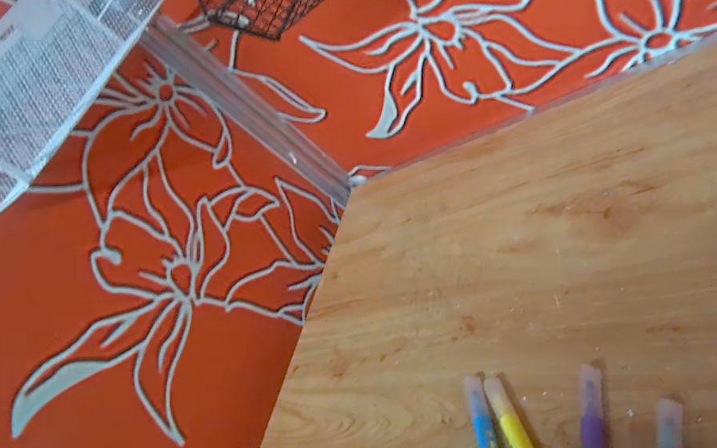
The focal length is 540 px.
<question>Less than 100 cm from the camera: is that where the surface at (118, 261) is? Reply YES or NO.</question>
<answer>YES</answer>
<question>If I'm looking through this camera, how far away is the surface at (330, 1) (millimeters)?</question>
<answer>615 mm</answer>
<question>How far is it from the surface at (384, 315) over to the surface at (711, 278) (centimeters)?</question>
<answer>34.5 cm</answer>
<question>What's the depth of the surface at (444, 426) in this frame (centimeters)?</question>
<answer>46.6 cm</answer>
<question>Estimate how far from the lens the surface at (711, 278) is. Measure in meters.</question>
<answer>0.353 m</answer>
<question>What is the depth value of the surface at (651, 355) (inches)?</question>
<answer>14.1 in</answer>
